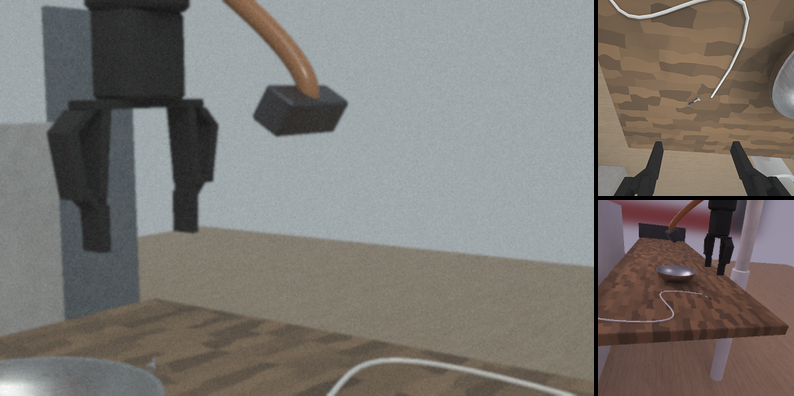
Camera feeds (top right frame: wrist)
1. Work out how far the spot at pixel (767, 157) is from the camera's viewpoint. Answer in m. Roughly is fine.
0.39 meters
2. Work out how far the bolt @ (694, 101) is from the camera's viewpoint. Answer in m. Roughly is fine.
0.20 meters
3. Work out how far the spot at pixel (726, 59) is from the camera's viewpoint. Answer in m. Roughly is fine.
0.17 meters
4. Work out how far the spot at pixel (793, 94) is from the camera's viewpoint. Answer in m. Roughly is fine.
0.20 meters
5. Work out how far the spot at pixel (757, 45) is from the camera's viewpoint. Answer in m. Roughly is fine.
0.16 meters
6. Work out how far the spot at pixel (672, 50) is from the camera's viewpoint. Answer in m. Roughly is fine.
0.15 meters
